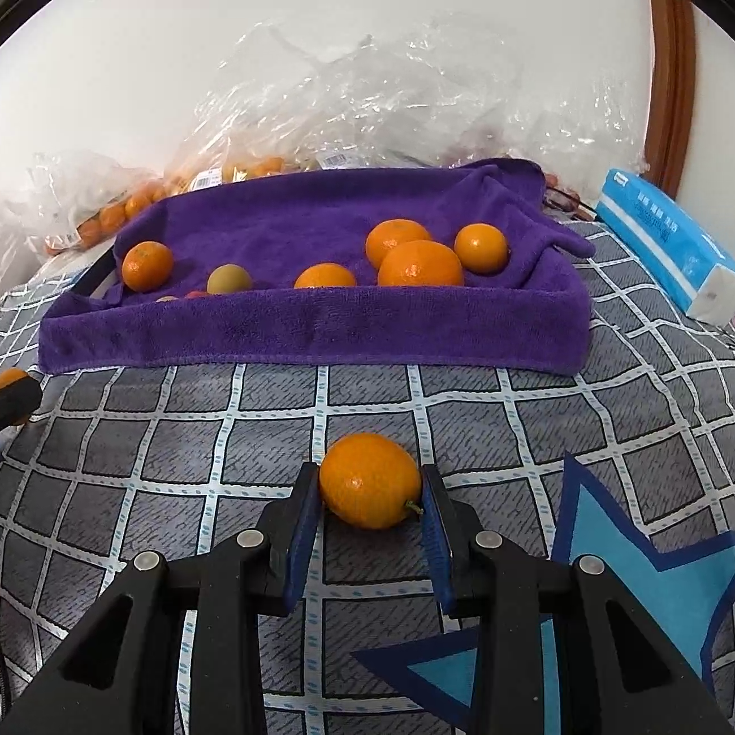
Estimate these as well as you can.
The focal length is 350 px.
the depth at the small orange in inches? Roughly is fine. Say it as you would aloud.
four inches

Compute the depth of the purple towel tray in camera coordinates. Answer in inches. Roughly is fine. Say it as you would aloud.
six inches

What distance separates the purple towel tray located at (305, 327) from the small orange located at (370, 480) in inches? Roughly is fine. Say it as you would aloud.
three inches

